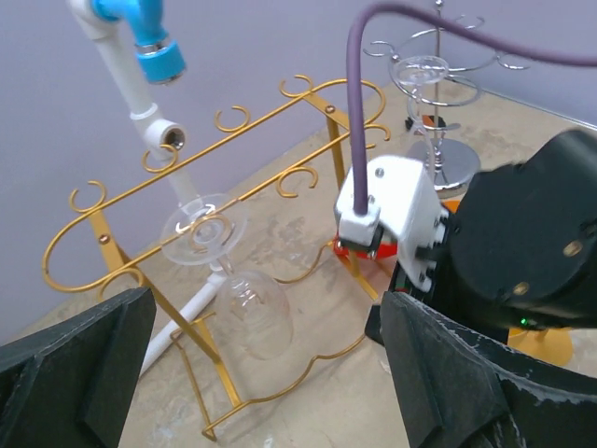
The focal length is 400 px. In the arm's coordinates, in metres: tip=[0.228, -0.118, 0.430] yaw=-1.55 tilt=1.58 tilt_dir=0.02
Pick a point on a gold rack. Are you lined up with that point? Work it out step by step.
Gold rack: at (122, 265)
Spot straight below the gripper: below the image
Offset right in the image: about -0.142 m
Offset up in the image: about 0.104 m
Image right, in the arm's axes = (cos(yaw), sin(yaw)) = (cos(-1.55), sin(-1.55)) = (0.021, -1.000)
Image up, in the arm's axes = (-sin(yaw), cos(yaw)) = (1.000, 0.021)
Move = offset right * image right + offset up * image up = -0.142 * (0.021, -1.000) + 0.104 * (1.000, 0.021) = (0.101, 0.144) m
Goal = tip + move = (0.228, -0.118) + (0.101, 0.144) = (0.329, 0.026) m
Distance to move = sqrt(0.101^2 + 0.144^2) = 0.176 m
Lined up (within 0.02 m)? 0.176 >= 0.02, so no
